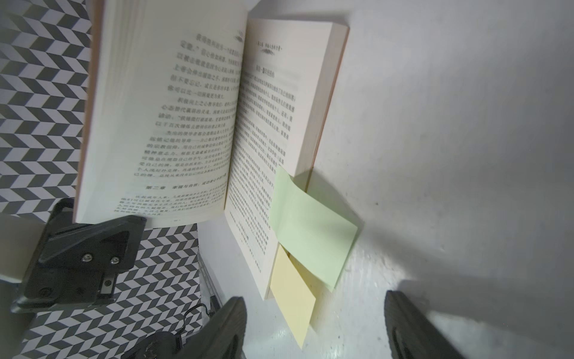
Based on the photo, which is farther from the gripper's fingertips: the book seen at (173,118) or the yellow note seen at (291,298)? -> book
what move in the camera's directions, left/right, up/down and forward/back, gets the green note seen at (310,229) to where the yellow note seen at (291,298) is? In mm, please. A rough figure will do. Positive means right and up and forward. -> -13, -57, +26
